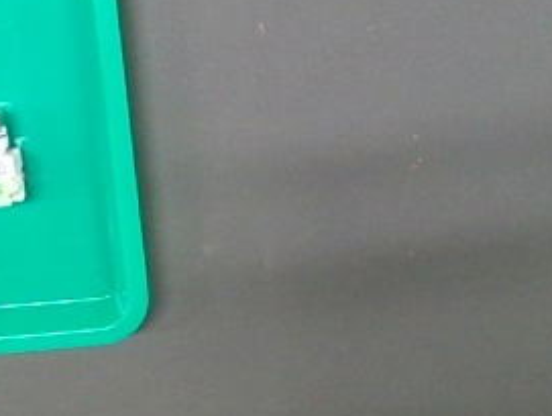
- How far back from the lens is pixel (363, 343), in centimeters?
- 61.0 cm
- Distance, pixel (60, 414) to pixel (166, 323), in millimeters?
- 115 mm
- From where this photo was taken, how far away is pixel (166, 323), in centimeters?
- 58.6 cm
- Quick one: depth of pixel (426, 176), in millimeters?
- 577 mm
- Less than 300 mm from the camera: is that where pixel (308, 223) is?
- no
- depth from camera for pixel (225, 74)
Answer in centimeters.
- 53.7 cm
